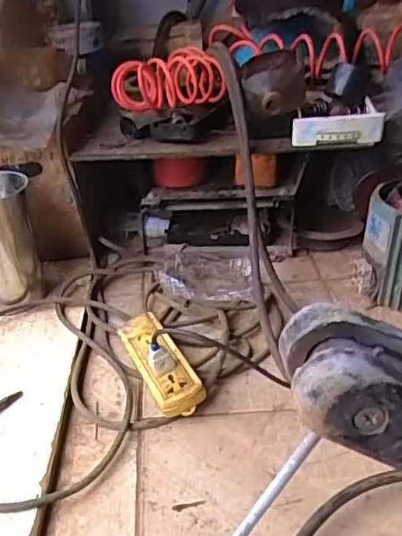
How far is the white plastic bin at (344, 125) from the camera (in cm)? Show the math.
Opposite edges: (292, 124), (384, 121)
Actual size ≈ 13.8 cm
Apparent size = √((384 − 292)² + (124 − 121)²) = 92 px
Focal length ≈ 560 px
Distance from the camera = focal length × actual size / apparent size = 560 × 13.8 / 92 = 84.0 cm
